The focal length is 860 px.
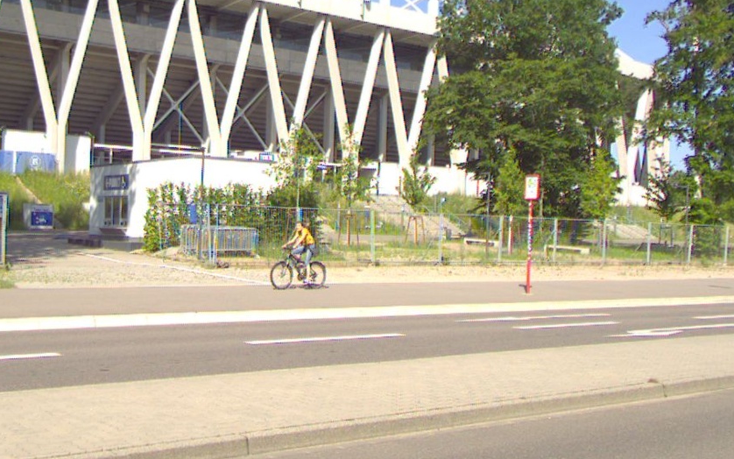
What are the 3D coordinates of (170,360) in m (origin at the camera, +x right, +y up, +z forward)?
(-2.26, -1.46, 9.72)

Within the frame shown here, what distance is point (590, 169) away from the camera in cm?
5475

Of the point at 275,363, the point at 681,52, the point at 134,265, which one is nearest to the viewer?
the point at 275,363

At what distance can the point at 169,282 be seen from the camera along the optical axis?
1991 cm

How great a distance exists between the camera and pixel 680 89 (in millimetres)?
54118

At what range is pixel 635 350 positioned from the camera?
11160 mm

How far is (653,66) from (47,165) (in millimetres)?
41248

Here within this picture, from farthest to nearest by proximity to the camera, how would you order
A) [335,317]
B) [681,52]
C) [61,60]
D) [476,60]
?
[61,60] > [476,60] > [681,52] > [335,317]

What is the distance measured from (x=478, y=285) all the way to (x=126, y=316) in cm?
1162

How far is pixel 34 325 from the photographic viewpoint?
1283 cm

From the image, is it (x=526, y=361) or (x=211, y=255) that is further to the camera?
(x=211, y=255)

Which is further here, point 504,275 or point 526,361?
point 504,275

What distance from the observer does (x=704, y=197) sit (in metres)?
55.1

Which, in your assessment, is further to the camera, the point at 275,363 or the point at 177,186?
the point at 177,186

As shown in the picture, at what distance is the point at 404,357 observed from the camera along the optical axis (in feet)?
32.3

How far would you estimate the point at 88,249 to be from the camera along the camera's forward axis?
30415 mm

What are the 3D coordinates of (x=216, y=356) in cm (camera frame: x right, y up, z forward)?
(-180, -147, 1017)

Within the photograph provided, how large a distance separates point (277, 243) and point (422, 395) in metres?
26.8

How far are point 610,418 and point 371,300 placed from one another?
10890 millimetres

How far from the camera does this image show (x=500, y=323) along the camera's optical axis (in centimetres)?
1585

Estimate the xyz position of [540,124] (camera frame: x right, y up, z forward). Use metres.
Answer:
(10.33, 6.20, 56.36)

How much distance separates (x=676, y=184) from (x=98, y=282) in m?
43.8

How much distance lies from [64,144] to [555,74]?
1504 inches
